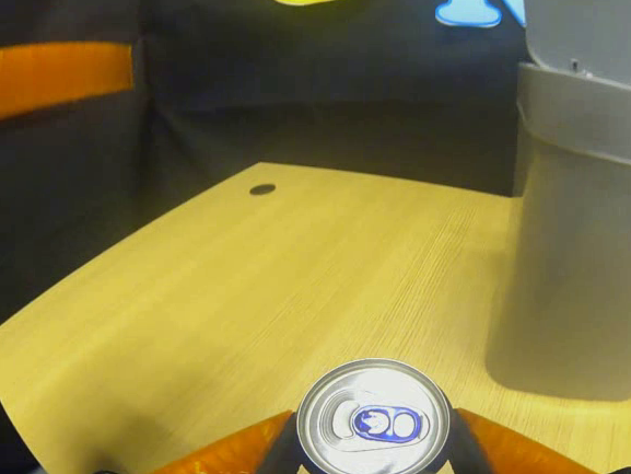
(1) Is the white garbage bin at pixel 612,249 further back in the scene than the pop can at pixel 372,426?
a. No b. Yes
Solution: b
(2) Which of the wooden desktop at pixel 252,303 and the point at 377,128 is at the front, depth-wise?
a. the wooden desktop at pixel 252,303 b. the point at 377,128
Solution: a
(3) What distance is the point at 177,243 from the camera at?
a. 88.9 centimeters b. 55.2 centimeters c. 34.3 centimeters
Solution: b
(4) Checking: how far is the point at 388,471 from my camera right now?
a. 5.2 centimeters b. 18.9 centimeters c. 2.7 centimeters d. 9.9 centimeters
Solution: d
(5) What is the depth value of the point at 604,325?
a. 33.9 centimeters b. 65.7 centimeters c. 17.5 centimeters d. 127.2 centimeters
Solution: c
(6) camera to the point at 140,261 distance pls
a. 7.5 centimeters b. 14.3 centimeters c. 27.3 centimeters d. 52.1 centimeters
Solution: d
